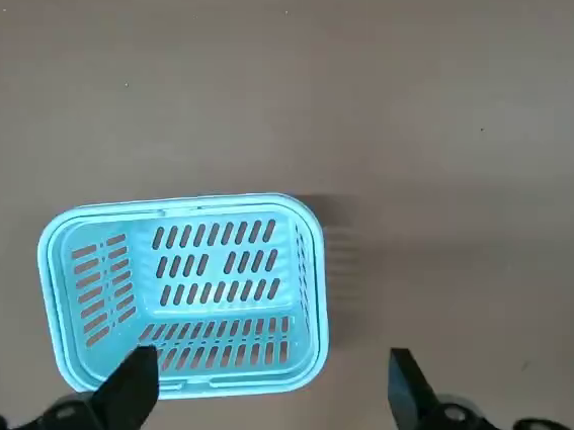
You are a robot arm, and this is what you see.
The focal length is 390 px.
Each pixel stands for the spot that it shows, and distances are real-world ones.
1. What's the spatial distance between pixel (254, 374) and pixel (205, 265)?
Approx. 212 millimetres
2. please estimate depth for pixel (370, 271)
Approx. 621 millimetres
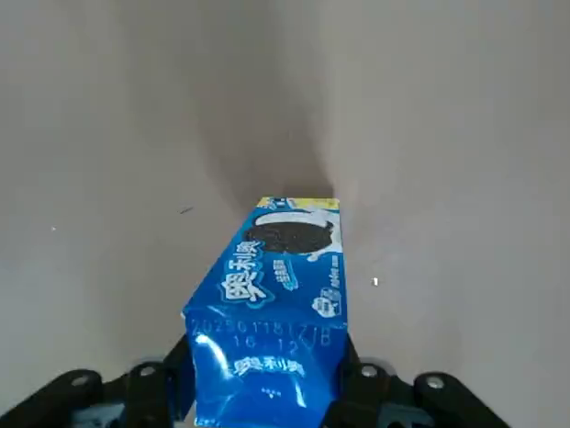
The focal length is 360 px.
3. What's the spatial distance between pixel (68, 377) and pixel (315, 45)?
Approx. 241 millimetres
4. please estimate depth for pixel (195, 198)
Approx. 301 millimetres
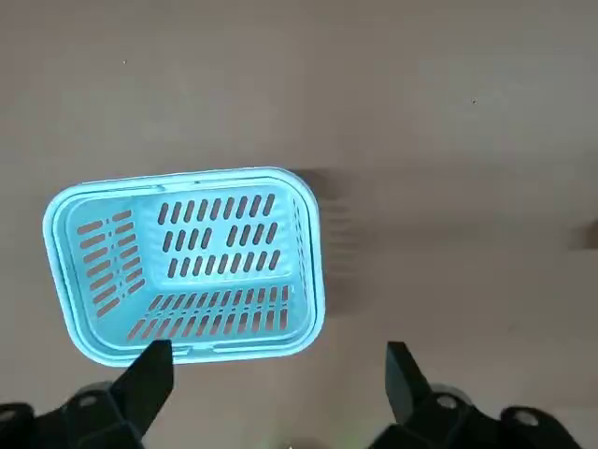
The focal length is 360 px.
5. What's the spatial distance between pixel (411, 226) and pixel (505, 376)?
Approx. 345 millimetres
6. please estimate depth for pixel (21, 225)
Approx. 604 millimetres
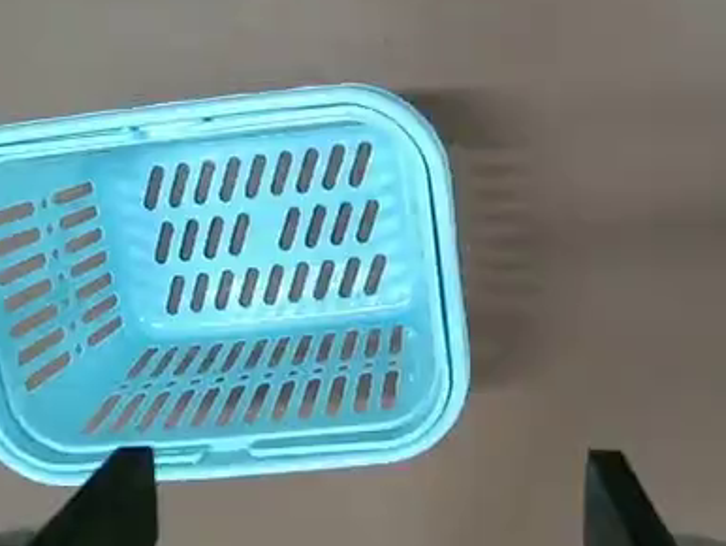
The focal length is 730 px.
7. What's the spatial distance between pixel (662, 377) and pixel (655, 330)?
Approx. 44 millimetres
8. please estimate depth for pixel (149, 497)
Approx. 151 millimetres
